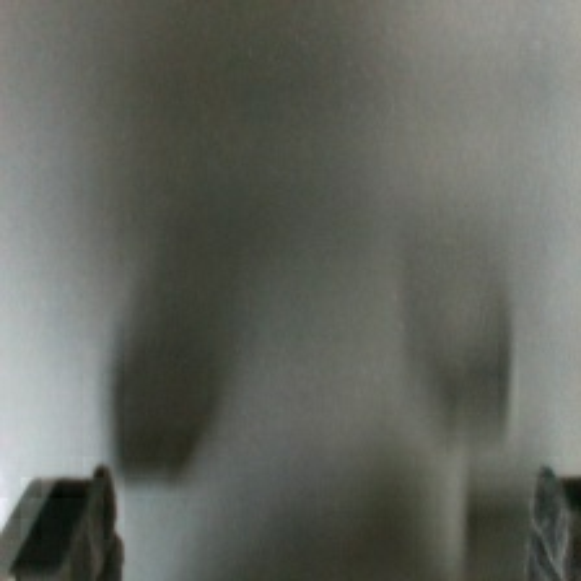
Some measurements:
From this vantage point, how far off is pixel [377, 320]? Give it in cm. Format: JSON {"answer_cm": 9.0}
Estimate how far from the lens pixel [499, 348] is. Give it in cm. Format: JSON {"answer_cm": 9.2}
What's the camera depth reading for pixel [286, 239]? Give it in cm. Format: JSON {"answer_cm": 8.5}
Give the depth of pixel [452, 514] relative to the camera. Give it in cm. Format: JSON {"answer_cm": 9.8}
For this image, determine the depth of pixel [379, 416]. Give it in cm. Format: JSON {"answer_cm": 9.3}
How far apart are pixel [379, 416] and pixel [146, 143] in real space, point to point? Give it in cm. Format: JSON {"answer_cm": 6.0}
